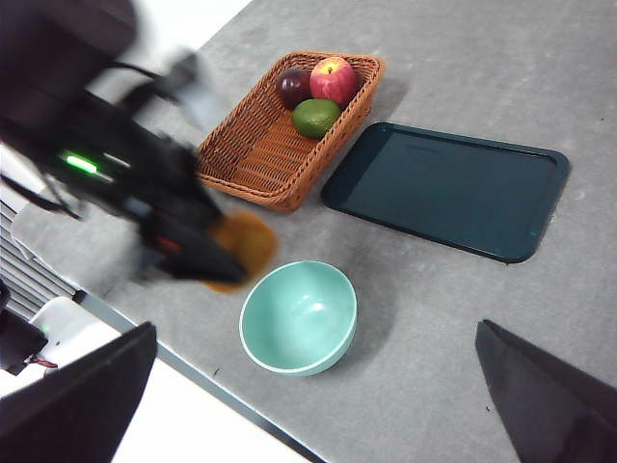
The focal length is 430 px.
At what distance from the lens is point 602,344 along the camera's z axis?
37.9cm

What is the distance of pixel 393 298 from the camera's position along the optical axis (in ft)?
1.526

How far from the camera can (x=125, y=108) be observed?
27.4 centimetres

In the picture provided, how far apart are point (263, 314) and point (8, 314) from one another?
32.1cm

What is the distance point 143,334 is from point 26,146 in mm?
187

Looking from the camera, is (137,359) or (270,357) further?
(270,357)

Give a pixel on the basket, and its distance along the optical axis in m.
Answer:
[289, 130], 0.671 m

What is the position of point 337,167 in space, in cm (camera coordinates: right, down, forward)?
(3.0, -8.8, 60.3)

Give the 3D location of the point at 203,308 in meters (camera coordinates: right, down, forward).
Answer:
(-0.136, 0.095, 0.528)

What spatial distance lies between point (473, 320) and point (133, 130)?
0.342 m

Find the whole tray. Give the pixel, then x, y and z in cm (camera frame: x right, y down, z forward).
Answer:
[445, 187], at (15.7, -5.2, 52.8)

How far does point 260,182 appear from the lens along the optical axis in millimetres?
621

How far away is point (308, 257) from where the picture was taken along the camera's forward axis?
1.744ft

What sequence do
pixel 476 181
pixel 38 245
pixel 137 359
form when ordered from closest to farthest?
pixel 137 359 → pixel 476 181 → pixel 38 245

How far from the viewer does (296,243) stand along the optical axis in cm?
54.9

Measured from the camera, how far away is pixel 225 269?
0.307 m

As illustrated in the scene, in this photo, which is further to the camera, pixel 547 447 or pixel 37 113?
pixel 37 113

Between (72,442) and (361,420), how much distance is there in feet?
1.149

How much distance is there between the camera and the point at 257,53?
868 mm
